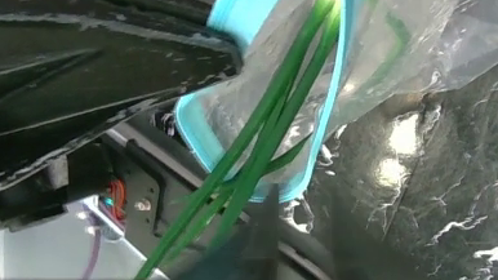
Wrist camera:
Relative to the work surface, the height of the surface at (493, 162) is 0.0 cm.
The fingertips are 20.3 cm off the work surface.
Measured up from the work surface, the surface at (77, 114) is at 24.7 cm.
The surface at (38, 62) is 26.0 cm above the work surface.
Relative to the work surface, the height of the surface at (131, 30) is 24.6 cm.
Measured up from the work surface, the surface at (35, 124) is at 25.4 cm.
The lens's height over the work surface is 31.6 cm.
